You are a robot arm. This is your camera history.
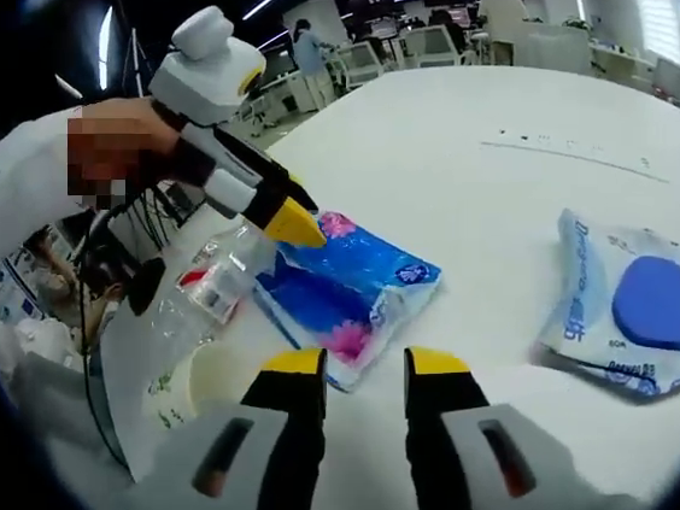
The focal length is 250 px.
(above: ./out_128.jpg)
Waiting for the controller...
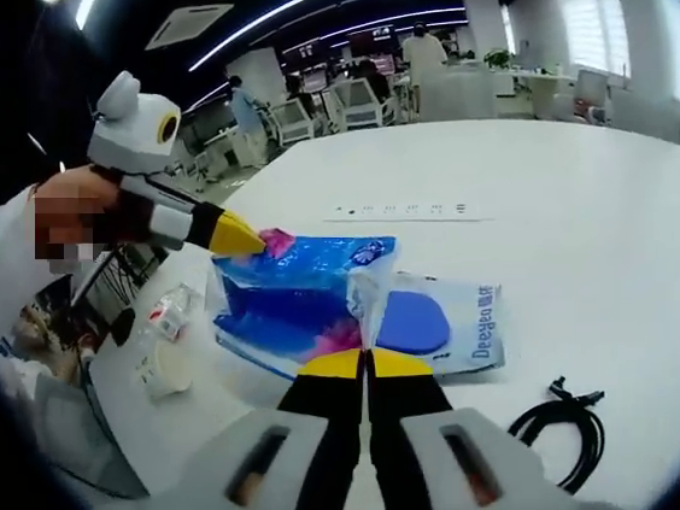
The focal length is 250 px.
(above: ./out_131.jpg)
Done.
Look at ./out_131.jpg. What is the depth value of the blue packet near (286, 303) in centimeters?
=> 15.7
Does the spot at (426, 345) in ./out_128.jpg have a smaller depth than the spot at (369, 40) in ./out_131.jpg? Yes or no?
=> Yes.
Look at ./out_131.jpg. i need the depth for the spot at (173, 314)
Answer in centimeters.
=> 34.5
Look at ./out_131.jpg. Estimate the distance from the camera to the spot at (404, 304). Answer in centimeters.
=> 26.8
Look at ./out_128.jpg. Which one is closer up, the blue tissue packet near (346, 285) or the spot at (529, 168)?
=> blue tissue packet near (346, 285)
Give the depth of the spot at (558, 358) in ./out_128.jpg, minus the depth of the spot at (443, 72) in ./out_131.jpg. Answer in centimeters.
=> -99.9
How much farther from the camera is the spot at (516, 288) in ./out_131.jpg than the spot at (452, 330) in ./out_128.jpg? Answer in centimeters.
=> 9.9
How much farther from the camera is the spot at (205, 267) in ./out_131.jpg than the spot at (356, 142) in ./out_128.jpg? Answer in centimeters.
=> 11.6
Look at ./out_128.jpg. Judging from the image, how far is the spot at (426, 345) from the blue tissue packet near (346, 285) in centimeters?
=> 6.3
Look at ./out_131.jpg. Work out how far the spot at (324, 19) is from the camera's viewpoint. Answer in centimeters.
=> 364.4
